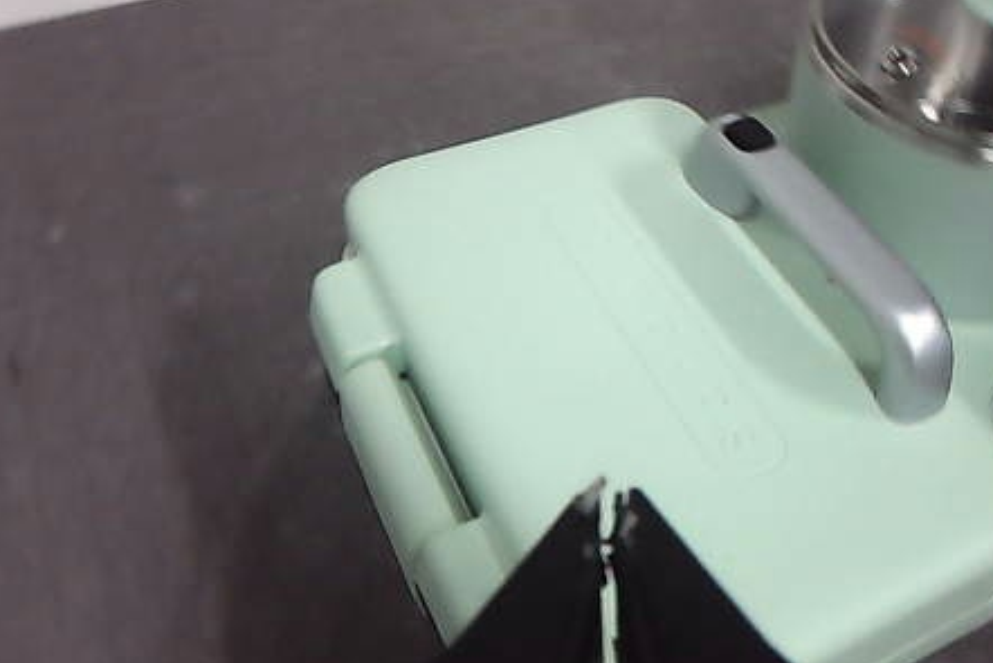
how much further does the gripper need to advance to be level with the flat griddle cover seen at column 616, row 349
Report lengths in cm. Round it. Tell me briefly.
About 23 cm along the axis.
